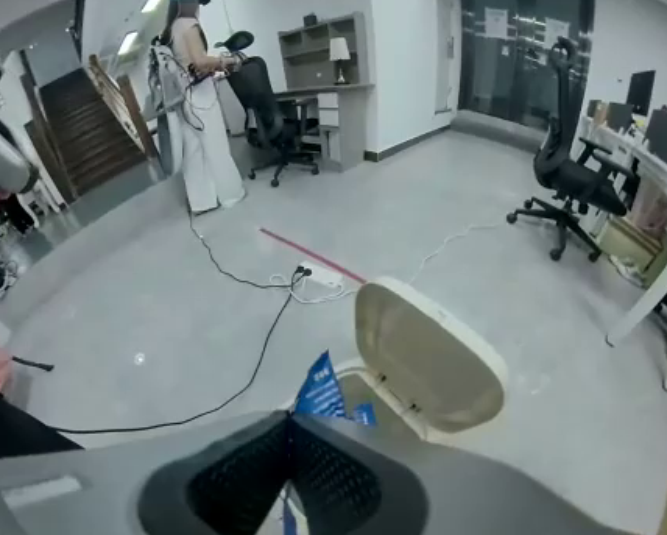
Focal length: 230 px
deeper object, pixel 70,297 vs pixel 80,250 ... Pixel 80,250.
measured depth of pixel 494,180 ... 1.96 m.
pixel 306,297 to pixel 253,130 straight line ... 1.62 m.
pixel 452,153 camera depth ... 2.47 m.
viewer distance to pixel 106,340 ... 0.83 m.
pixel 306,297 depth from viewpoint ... 1.02 m.
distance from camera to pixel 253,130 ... 1.81 m.
